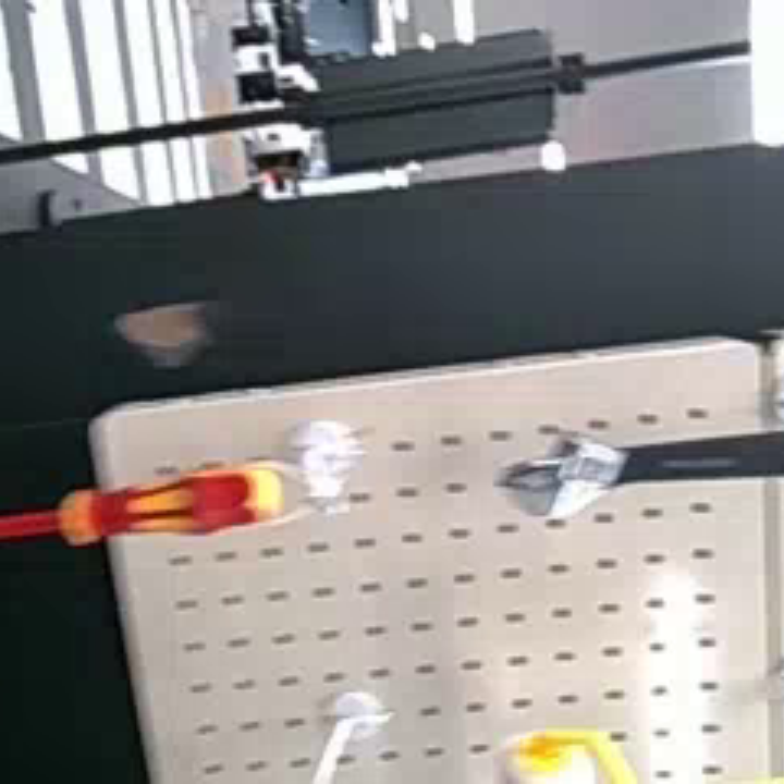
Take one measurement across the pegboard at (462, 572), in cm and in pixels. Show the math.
Physical size ≈ 41.5 cm
Edge pixels: (119, 590), (762, 558)
Apparent size = √((762 - 119)² + (590 - 558)²) = 644 px
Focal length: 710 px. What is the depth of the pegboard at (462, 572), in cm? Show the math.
Depth = focal length · physical size / apparent size = 710 · 41.5 / 644 = 45.8 cm
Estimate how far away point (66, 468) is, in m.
0.529
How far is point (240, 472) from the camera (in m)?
0.367
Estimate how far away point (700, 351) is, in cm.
42.1
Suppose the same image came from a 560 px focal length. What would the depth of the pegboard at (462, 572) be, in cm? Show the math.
Depth = focal length · physical size / apparent size = 560 · 41.5 / 644 = 36.1 cm
